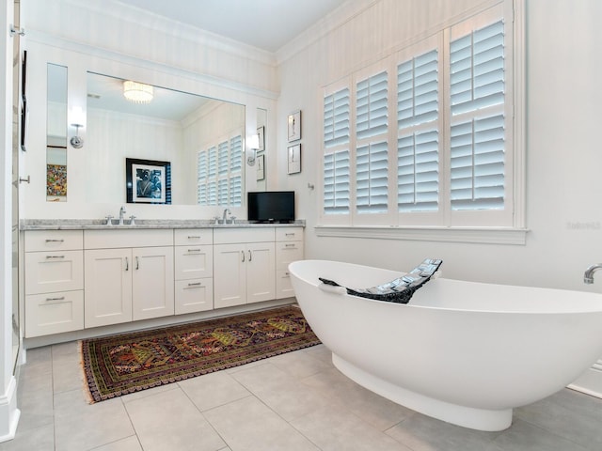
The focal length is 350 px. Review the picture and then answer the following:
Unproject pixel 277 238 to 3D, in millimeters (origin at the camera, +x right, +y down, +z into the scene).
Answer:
(-253, 139, 3814)

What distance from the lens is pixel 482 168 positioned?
90.0 inches

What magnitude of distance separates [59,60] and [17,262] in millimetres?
2019

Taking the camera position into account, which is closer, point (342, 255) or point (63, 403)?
point (63, 403)

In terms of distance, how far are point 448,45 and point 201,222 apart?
9.15 ft

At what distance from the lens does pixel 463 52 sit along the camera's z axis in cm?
240

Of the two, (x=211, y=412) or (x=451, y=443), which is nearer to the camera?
(x=451, y=443)

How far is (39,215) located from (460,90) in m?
3.43

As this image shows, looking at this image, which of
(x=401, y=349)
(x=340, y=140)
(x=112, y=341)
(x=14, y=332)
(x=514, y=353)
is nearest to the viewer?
(x=514, y=353)

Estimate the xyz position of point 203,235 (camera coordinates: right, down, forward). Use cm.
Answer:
(-93, 9, 330)

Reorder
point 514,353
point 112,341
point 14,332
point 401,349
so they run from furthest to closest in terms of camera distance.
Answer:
point 112,341
point 14,332
point 401,349
point 514,353

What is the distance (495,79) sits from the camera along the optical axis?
2.21 metres

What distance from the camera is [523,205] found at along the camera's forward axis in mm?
2092

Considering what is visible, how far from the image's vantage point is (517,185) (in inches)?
83.0

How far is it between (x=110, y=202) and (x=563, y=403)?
12.0 feet

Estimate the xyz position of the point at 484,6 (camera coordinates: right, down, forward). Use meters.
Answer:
(1.21, -1.44, 2.28)

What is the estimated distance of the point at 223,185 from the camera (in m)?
3.99

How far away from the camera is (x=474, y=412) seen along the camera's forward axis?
1527 mm

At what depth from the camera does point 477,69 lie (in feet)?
7.57

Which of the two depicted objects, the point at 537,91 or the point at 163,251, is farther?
the point at 163,251

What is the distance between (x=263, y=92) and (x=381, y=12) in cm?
174

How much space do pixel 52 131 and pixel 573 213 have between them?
3868 mm

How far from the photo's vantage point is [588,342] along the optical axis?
48.4 inches
